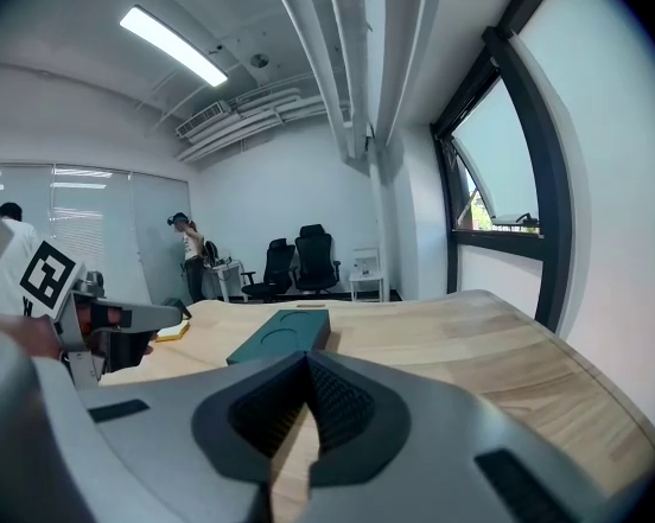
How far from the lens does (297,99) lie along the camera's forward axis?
6.102 feet

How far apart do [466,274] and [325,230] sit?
183.4 centimetres

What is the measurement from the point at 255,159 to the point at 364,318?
9.832 feet

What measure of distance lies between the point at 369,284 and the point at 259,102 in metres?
3.042

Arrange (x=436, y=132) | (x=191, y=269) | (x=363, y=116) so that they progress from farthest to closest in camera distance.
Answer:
(x=191, y=269)
(x=363, y=116)
(x=436, y=132)

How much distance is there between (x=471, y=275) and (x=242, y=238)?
2996 mm

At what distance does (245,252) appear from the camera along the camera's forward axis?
281.2 cm

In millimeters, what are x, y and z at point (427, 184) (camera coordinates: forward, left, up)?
(1279, -797, 603)

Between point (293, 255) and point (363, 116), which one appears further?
point (293, 255)

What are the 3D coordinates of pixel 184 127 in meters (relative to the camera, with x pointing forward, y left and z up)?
(1.803, 2.061, 2.032)

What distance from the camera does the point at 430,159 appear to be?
124.0 cm

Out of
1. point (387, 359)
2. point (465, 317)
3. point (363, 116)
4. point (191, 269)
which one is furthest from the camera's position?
point (191, 269)

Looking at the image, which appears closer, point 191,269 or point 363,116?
point 363,116

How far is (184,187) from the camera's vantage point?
2.477 metres

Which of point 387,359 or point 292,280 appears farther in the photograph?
point 292,280

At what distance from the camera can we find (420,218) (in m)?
1.335

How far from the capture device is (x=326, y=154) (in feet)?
7.867

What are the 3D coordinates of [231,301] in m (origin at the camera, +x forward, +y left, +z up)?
(2.961, 1.741, -0.745)

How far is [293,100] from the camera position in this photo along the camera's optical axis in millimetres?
1883

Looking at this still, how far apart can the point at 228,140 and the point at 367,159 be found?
2.107 meters

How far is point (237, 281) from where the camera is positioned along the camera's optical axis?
2.921 m

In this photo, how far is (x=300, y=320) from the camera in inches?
16.80

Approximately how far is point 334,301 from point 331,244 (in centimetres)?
192.9
